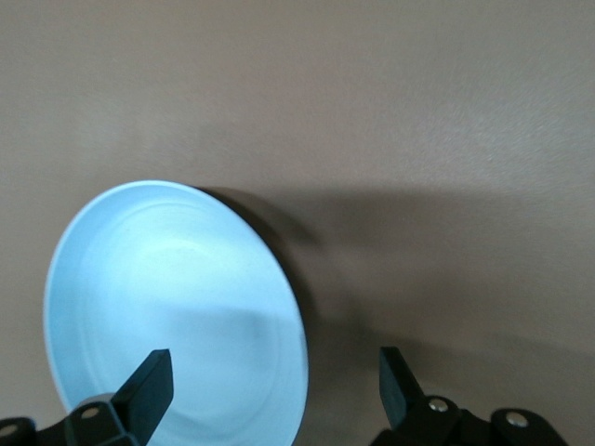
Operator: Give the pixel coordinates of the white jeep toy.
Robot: Not in view
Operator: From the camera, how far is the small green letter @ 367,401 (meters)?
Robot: No small green letter visible
Operator: Work out which of point 412,158 and point 35,161 is closer to the camera.
Robot: Point 412,158
Operator: Find a light blue plate. Give the pixel, then the depth in meters.
Robot: 177,307, 0.239 m
Operator: Find the real distance, not the image one, between point 188,105 and point 193,382. Report lengths in meters.
Robot: 0.182 m
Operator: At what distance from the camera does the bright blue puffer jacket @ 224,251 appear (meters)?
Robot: Not in the image
